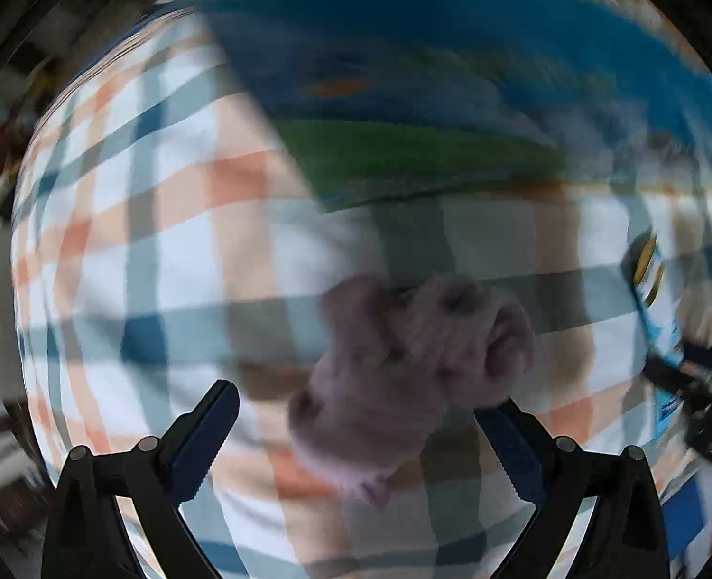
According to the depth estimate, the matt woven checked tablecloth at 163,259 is 12 centimetres from the camera.
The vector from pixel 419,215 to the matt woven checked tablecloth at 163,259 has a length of 12 centimetres.
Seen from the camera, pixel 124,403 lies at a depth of 12 centimetres.
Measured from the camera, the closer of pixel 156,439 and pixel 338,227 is pixel 156,439.
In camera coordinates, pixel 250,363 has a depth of 12 centimetres.
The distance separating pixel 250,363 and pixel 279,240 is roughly 5 centimetres.
